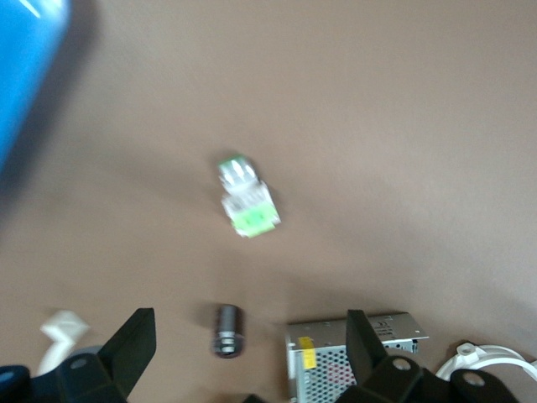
### Width of the capacitor at (227, 330) greater than 56 mm? Reply YES or NO.
NO

### What is the true length of the capacitor at (227, 330), not its size in pixels? No need to be exact.
I'd put the capacitor at (227, 330) at 49 mm.

